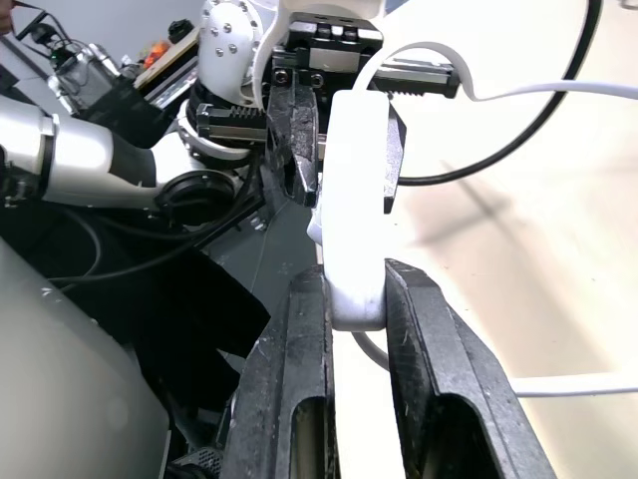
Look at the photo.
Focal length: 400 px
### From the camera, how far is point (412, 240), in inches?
I'd estimate 11.6 inches.

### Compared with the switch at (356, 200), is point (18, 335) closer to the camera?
no

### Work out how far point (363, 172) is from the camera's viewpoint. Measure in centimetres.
Close to 9.4 centimetres.

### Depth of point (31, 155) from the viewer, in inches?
I'd say 10.0 inches.

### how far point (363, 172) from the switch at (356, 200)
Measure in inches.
approx 0.3 inches

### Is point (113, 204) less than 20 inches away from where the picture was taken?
yes

